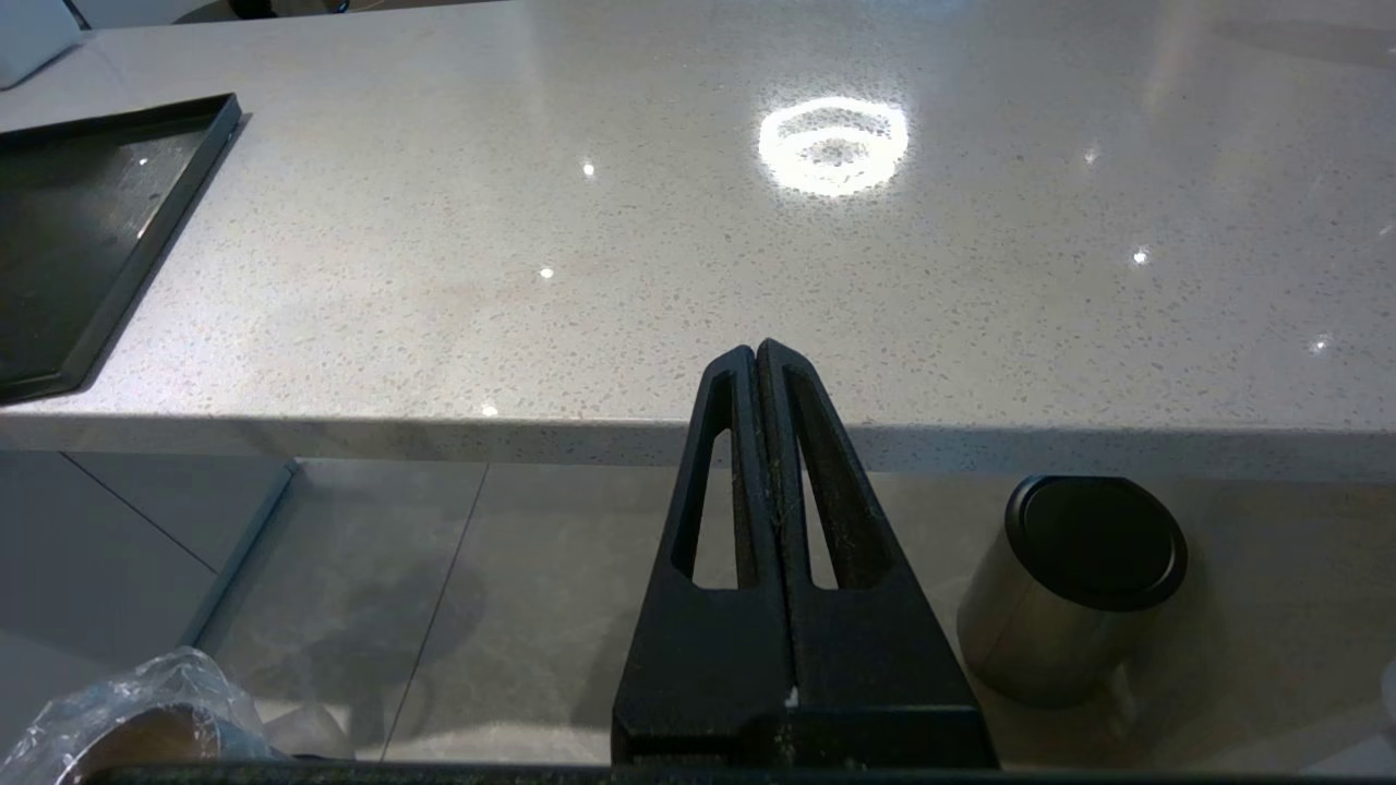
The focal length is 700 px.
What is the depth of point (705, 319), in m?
0.381
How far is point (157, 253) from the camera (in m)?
0.485
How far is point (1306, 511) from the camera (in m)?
0.669
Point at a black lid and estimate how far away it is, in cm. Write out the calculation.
Pixel: (1097, 543)
Endpoints: (1010, 544), (1184, 544)
Span in the image = 1184 - 1010 = 174 px
True span ≈ 19.9 cm
Distance from the camera = focal length × true span / span in the image = 700 × 19.9 / 174 = 80.1 cm
